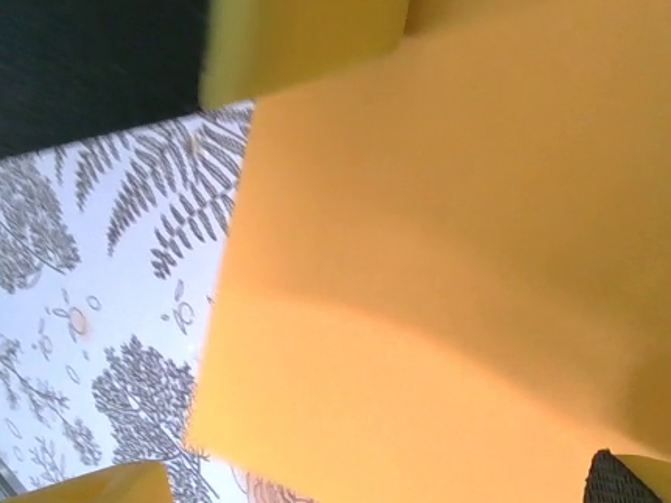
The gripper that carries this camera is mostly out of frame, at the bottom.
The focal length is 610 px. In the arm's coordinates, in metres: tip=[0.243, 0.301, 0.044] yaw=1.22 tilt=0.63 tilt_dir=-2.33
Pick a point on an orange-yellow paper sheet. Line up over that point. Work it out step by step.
Orange-yellow paper sheet: pixel (530, 239)
Where the gripper would land: (478, 401)
Offset right in the image ≈ 0.010 m
Offset up in the image ≈ 0.034 m
Image right, in the arm's axes = (cos(yaw), sin(yaw)) = (cos(1.22), sin(1.22)) = (0.344, 0.939)
Image up, in the arm's axes = (-sin(yaw), cos(yaw)) = (-0.939, 0.344)
Move = offset right × image right + offset up × image up = 0.010 × (0.344, 0.939) + 0.034 × (-0.939, 0.344) = (-0.028, 0.021) m
Target = tip + move = (0.243, 0.301) + (-0.028, 0.021) = (0.215, 0.322) m
Distance to move = √((-0.028)² + 0.021²) = 0.035 m
Lined up before moving (within 0.02 m)? 0.035 ≥ 0.02, so no
